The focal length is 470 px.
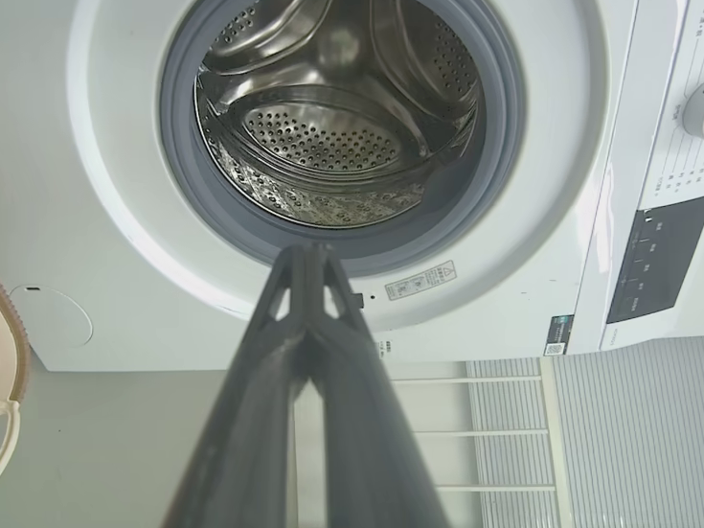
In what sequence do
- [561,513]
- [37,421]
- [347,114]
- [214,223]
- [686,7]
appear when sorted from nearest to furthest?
[686,7] → [214,223] → [37,421] → [347,114] → [561,513]

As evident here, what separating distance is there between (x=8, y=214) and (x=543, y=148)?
1.861 ft

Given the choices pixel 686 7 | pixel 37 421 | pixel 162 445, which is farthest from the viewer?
pixel 162 445

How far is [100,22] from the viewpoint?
38.4 cm

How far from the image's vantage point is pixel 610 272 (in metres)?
0.532

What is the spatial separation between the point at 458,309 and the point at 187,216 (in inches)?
12.81

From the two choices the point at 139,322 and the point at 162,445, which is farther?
the point at 162,445

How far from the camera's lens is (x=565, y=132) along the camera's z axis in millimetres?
438

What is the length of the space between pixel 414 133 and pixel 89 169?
557 millimetres

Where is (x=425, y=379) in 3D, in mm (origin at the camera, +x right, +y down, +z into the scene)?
(291, 468, 1970)

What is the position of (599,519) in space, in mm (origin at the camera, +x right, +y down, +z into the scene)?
(872, 908, 1770)

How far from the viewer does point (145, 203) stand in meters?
0.494

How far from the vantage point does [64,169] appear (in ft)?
1.487

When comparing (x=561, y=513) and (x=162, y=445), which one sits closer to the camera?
(x=162, y=445)

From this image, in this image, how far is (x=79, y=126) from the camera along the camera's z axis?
42.9 centimetres

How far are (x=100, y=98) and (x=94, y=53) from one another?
43 millimetres

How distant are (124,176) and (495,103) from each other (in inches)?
14.84

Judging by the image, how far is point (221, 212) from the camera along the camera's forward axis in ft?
1.661

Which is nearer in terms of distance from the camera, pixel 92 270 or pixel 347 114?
pixel 92 270

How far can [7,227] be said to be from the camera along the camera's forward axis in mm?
500

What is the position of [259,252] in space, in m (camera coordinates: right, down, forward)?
(-0.108, -0.013, 0.536)

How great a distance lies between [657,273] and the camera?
1.793 feet

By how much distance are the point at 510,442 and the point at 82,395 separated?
62.36 inches
